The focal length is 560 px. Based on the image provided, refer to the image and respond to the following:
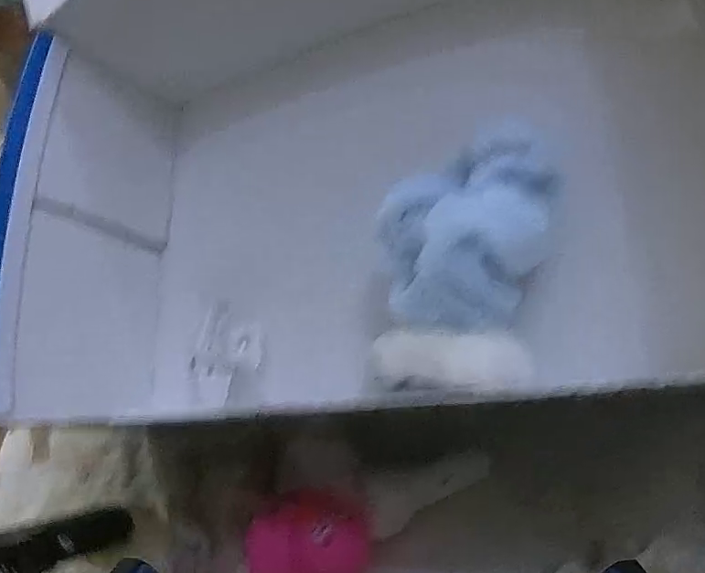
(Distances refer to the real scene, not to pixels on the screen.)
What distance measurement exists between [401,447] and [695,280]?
133 mm

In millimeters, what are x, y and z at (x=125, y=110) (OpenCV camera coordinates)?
(-140, -116, 322)

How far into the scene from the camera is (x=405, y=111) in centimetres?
27.0

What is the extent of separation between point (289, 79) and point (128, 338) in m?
0.17

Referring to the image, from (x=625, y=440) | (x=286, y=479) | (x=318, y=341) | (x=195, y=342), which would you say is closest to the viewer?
(x=625, y=440)

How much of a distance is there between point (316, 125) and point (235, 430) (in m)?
0.16

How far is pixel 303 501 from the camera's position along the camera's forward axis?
188mm

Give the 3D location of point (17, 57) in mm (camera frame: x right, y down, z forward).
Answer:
(-392, -296, 548)

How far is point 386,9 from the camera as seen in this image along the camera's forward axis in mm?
286

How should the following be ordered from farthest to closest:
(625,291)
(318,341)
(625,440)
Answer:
(318,341), (625,291), (625,440)

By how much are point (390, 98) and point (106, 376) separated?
0.671 ft

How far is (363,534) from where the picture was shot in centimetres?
17.5

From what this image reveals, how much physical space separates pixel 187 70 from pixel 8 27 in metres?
0.36

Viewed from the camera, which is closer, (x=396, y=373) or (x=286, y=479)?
(x=396, y=373)

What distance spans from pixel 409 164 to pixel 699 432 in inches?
6.70

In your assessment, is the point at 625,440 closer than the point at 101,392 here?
Yes

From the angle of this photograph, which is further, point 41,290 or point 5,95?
point 5,95

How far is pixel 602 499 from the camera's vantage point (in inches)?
6.67

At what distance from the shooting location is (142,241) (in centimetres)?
31.7

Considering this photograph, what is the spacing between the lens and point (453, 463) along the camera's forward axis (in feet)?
0.65

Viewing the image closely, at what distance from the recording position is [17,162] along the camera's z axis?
9.67 inches

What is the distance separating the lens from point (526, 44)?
0.815 feet

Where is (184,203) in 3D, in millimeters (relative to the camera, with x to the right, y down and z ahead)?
(-103, -54, 336)
